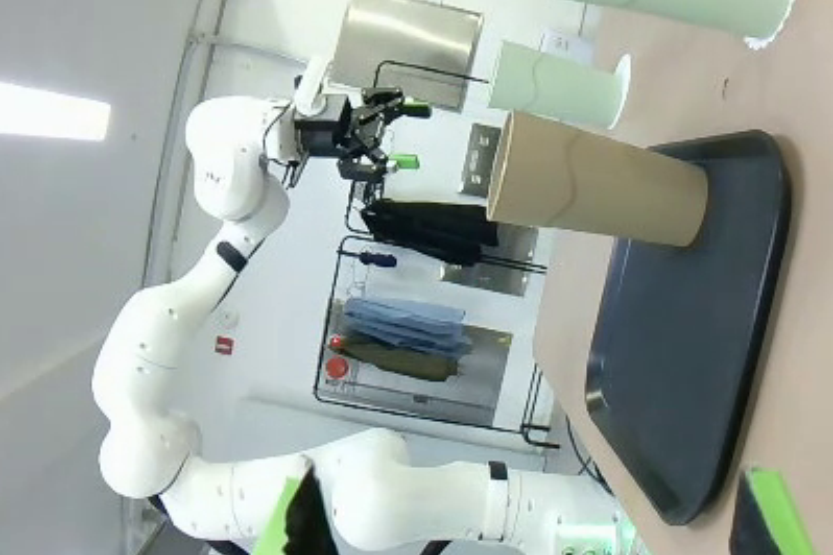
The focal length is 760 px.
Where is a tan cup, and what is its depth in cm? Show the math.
Pixel: (560, 176)
Opposite edges: (590, 230), (609, 138)
Apparent size = √((609 − 590)² + (230 − 138)²) = 94 px
Real size ≈ 6.9 cm
Depth = focal length × real size ÷ apparent size = 760 × 6.9 ÷ 94 = 55.8 cm
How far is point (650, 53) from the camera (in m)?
0.811
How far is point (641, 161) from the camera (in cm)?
55.1
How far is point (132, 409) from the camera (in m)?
0.890
